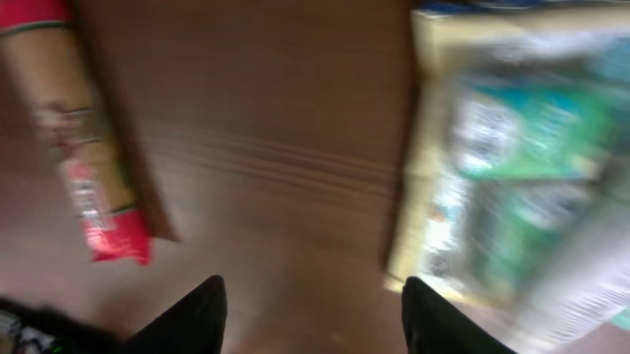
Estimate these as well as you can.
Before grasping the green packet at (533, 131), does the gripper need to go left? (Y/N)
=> N
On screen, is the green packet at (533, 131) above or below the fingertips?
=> above
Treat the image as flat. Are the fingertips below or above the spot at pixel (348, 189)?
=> below
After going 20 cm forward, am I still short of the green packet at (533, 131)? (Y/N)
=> N
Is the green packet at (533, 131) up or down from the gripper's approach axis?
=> up
